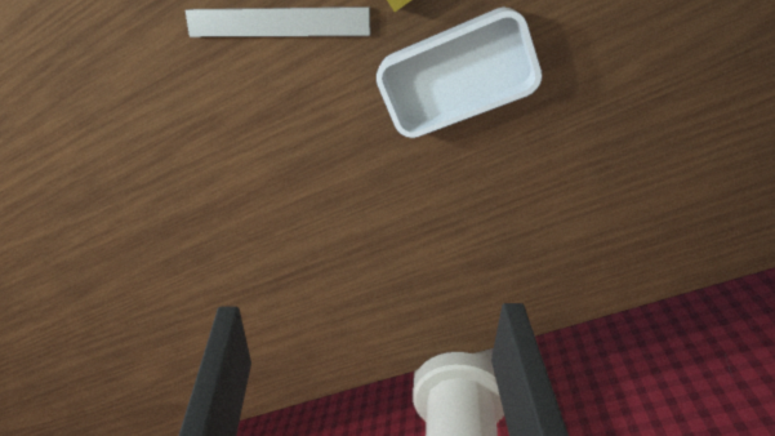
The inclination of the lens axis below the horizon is 62 deg.
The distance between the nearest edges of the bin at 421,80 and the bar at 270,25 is 0.8 in.
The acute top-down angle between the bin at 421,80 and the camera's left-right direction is 23 deg.
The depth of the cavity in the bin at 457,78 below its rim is 0.8 in.
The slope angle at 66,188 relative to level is 0 deg.
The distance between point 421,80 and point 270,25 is 4.7 in.
